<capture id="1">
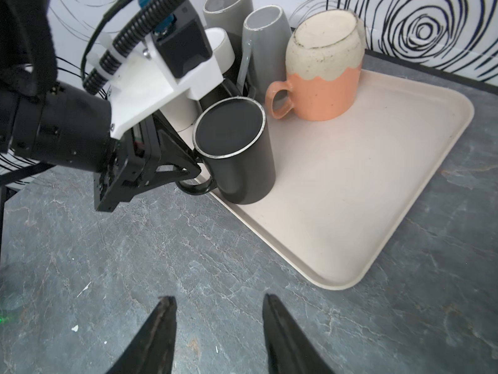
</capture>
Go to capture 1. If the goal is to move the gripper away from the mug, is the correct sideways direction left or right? Left.
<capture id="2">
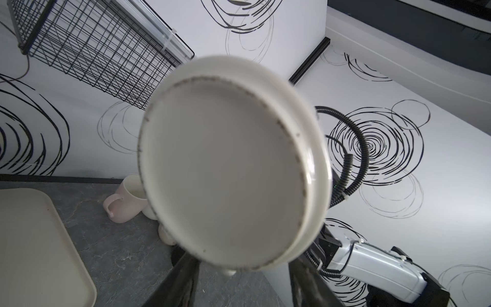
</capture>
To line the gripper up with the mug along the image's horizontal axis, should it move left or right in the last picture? Left.
